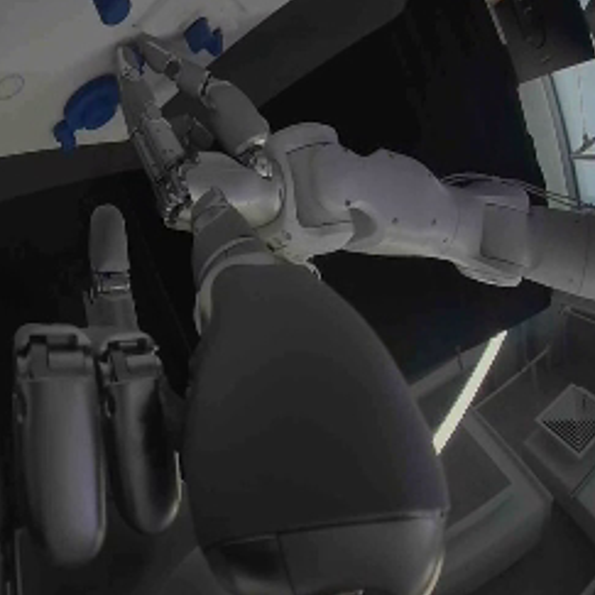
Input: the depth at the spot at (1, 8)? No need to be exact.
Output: 0.09 m
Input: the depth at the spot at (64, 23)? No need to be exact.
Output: 0.13 m
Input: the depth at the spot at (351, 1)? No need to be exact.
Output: 0.43 m
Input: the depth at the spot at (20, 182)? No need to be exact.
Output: 0.27 m
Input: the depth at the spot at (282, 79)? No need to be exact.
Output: 0.61 m
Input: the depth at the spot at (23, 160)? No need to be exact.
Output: 0.24 m
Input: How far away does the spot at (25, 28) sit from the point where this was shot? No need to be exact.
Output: 0.11 m
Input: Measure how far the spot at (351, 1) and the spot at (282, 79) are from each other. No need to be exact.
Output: 0.22 m
